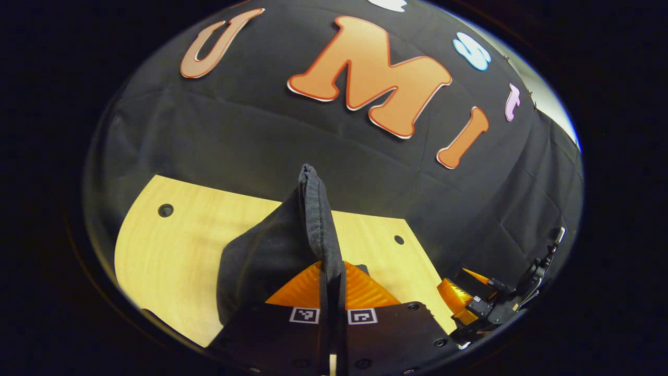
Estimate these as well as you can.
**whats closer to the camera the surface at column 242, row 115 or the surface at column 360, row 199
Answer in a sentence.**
The surface at column 242, row 115 is the nearer one.

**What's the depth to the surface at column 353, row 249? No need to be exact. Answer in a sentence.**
The depth is 536 millimeters.

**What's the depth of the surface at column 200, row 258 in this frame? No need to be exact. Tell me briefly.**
Close to 279 millimeters.

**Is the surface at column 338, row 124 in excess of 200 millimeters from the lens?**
yes

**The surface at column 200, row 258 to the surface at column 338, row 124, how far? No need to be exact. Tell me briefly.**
Estimated: 512 millimeters.

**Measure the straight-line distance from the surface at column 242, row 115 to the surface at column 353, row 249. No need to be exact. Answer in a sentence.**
They're about 571 millimeters apart.

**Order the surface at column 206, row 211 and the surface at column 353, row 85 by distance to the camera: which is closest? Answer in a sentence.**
The surface at column 353, row 85 is the nearer one.

